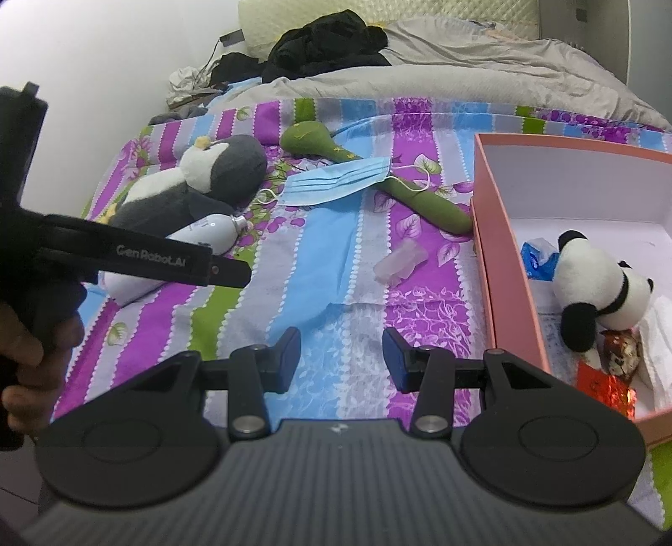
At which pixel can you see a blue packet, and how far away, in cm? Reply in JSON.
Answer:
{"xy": [538, 258], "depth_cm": 27.3}

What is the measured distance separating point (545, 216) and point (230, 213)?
1.508 feet

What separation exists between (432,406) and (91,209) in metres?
1.02

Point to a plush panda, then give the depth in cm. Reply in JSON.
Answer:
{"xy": [597, 290], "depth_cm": 16.5}

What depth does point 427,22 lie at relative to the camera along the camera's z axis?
2.719 ft

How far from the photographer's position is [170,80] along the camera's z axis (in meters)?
1.49

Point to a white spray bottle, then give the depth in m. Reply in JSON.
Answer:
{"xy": [210, 231], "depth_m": 0.413}

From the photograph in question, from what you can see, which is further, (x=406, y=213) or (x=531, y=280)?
(x=406, y=213)

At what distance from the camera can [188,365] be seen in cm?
8.4

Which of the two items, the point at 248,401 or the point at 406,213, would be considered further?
the point at 406,213

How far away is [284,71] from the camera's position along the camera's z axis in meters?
0.90

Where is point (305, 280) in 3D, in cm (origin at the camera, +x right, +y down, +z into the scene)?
(-4.1, 2.2, 35.8)

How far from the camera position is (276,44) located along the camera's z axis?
3.444 feet

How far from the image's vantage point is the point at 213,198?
463 mm

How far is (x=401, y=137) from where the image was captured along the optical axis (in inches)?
21.79

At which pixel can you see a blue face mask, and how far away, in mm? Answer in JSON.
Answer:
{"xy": [336, 181], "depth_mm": 453}

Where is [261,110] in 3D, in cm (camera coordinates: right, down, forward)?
(-18.5, -35.5, 65.6)

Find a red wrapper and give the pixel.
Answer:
[605, 378]

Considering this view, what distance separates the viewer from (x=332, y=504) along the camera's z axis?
4.0 centimetres

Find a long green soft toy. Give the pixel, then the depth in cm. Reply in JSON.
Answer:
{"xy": [420, 198], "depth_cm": 39.2}

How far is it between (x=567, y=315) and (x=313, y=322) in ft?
0.75

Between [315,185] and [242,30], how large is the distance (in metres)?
1.88
